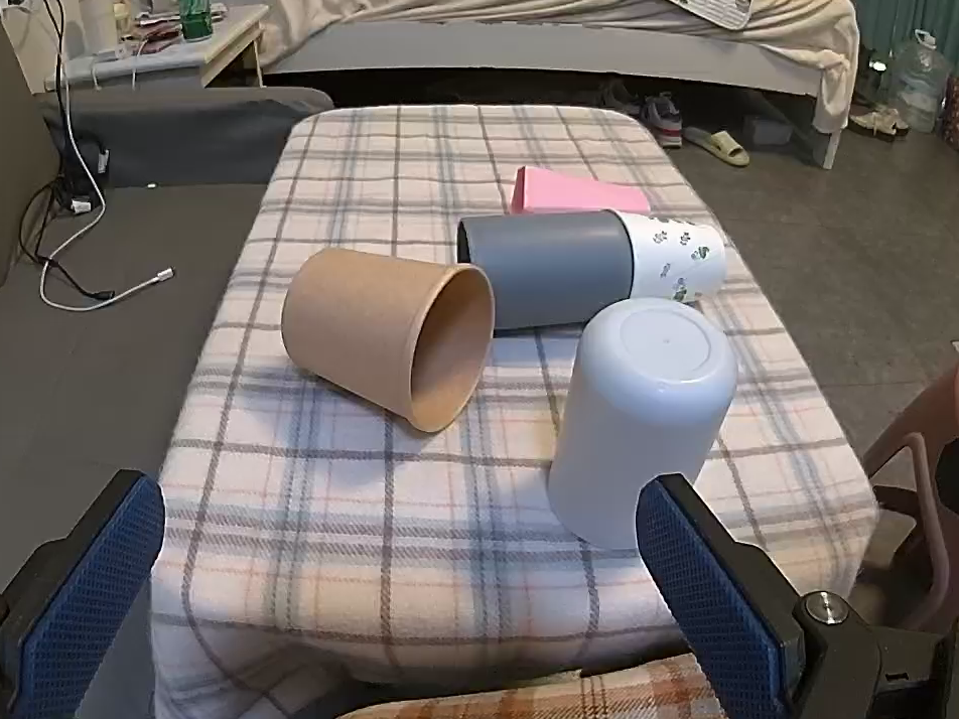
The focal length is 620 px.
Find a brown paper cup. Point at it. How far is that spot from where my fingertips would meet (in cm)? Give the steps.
Where the fingertips would meet: at (395, 469), depth ~ 13.1 cm
Brown paper cup: at (387, 333), depth ~ 28.9 cm
Forward = object depth - fingertip depth = 28.9 - 13.1 = 15.8 cm
Right of the fingertips ~ -0.4 cm
Down from the fingertips ~ -2.3 cm
Straight-line distance = sqrt(forward**2 + right**2 + down**2) = sqrt(15.8**2 + (-0.4)**2 + (-2.3)**2) = 16.0 cm
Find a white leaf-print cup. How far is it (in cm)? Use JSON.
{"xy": [678, 257], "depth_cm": 36.3}
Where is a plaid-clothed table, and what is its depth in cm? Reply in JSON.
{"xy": [321, 525], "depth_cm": 28.6}
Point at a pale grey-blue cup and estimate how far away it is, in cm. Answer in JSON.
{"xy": [639, 419], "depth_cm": 21.8}
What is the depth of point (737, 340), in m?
0.371
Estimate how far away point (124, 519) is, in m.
0.093
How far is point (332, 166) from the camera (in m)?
0.589
